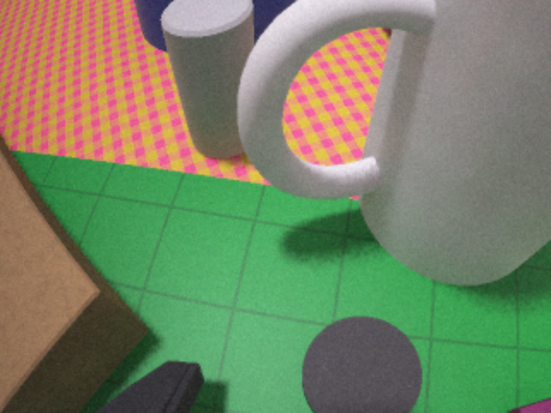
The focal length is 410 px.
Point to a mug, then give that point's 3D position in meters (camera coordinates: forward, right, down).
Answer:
(490, 81), at (0.062, 0.036, -0.023)

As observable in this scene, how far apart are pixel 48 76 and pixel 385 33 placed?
0.177 meters

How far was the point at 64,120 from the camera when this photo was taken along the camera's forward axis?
17.3cm

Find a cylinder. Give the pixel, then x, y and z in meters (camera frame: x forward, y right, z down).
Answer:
(210,62), at (0.115, -0.020, -0.042)

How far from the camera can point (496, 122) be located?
6.6 centimetres

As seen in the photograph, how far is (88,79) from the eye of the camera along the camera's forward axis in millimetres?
186

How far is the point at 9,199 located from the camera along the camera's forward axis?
0.105m

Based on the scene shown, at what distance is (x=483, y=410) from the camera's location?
0.334ft

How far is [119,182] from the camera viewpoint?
15.1 centimetres

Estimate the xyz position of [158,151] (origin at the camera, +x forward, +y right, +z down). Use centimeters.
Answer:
(15.9, -4.7, -2.2)

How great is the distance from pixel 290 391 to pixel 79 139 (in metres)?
0.134

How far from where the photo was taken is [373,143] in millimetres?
114

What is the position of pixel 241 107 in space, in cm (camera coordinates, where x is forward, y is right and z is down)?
(8.2, -0.7, -2.0)

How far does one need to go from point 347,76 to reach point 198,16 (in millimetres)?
87

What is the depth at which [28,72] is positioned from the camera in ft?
0.641

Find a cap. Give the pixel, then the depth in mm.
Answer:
(361, 376), 97 mm
